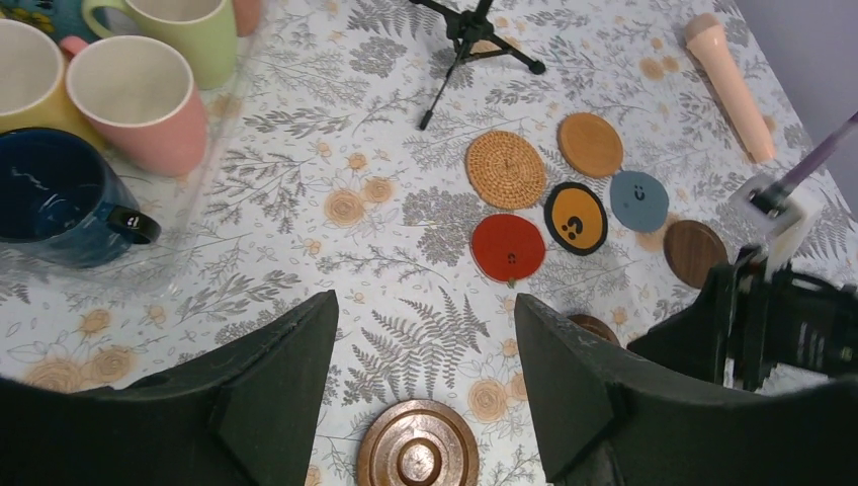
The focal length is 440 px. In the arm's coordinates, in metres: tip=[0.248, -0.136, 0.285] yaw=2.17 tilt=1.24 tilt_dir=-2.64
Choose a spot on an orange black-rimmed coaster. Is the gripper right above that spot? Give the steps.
Orange black-rimmed coaster: pixel (576, 218)
Spot straight below the gripper: (353, 368)
Error right in the picture ≈ 0.247 m
Error up in the picture ≈ 0.174 m
Picture right, in the arm's axes = (cos(yaw), sin(yaw)) = (cos(2.17), sin(2.17)) = (-0.564, 0.826)
Picture up, in the arm's axes = (-sin(yaw), cos(yaw)) = (-0.826, -0.564)
Move = error right · picture right + error up · picture up = 0.247 · (-0.564, 0.826) + 0.174 · (-0.826, -0.564) = (-0.283, 0.106) m
New position = tip + move = (0.248, -0.136) + (-0.283, 0.106) = (-0.035, -0.030) m
Length of the move = √((-0.283)² + 0.106²) = 0.302 m
Lined up (within 0.02 m)? 0.302 ≥ 0.02, so no
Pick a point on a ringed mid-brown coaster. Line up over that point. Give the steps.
Ringed mid-brown coaster: pixel (418, 446)
Spot straight below the gripper: (353, 368)
Error right in the picture ≈ 0.061 m
Error up in the picture ≈ -0.066 m
Picture right, in the arm's axes = (cos(yaw), sin(yaw)) = (cos(2.17), sin(2.17)) = (-0.564, 0.826)
Picture up, in the arm's axes = (-sin(yaw), cos(yaw)) = (-0.826, -0.564)
Move = error right · picture right + error up · picture up = 0.061 · (-0.564, 0.826) + (-0.066) · (-0.826, -0.564) = (0.020, 0.088) m
New position = tip + move = (0.248, -0.136) + (0.020, 0.088) = (0.268, -0.048) m
Length of the move = √(0.020² + 0.088²) = 0.090 m
Lined up already (within 0.02 m)? 0.090 ≥ 0.02, so no
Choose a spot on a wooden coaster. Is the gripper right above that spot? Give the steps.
Wooden coaster: pixel (505, 164)
Spot straight below the gripper: (353, 368)
Error right in the picture ≈ 0.160 m
Error up in the picture ≈ 0.231 m
Picture right, in the arm's axes = (cos(yaw), sin(yaw)) = (cos(2.17), sin(2.17)) = (-0.564, 0.826)
Picture up, in the arm's axes = (-sin(yaw), cos(yaw)) = (-0.826, -0.564)
Move = error right · picture right + error up · picture up = 0.160 · (-0.564, 0.826) + 0.231 · (-0.826, -0.564) = (-0.281, 0.002) m
New position = tip + move = (0.248, -0.136) + (-0.281, 0.002) = (-0.033, -0.134) m
Length of the move = √((-0.281)² + 0.002²) = 0.281 m
Lined up (within 0.02 m)? 0.281 ≥ 0.02, so no
